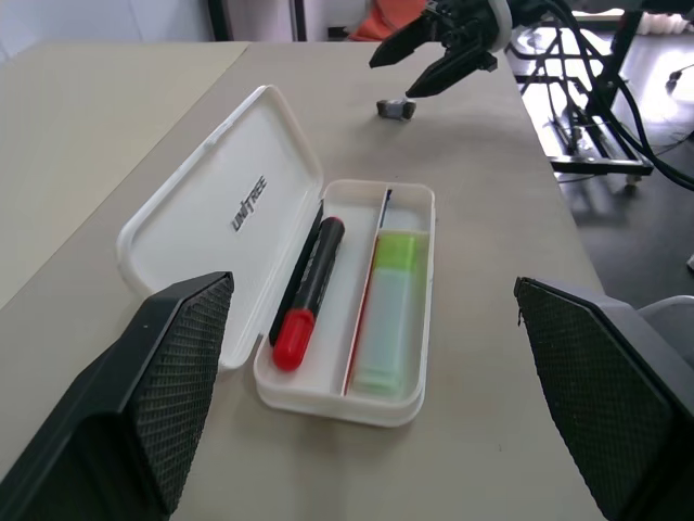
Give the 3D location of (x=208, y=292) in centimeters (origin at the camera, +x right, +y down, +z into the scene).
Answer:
(-2.8, 0.6, 8.6)

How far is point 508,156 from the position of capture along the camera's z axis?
1.327ft

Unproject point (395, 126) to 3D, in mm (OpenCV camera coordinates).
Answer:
(54, -148, 465)

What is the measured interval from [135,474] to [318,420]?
16.7cm

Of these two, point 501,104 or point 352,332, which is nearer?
point 352,332

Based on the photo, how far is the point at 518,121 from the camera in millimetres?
460

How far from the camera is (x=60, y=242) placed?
357 millimetres

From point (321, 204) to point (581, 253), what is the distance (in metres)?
0.192

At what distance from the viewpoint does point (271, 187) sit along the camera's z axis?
0.913 feet

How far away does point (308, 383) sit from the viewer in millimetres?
224

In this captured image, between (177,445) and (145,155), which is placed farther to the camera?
(145,155)

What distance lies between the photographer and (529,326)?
9.6cm

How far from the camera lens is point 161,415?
0.064 metres

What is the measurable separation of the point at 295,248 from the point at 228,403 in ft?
0.345

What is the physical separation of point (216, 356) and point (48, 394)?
0.713ft

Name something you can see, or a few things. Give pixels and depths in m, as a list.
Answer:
- red marker [308, 299]: 0.254 m

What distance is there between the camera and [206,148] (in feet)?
0.747

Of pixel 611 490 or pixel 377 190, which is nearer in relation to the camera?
pixel 611 490
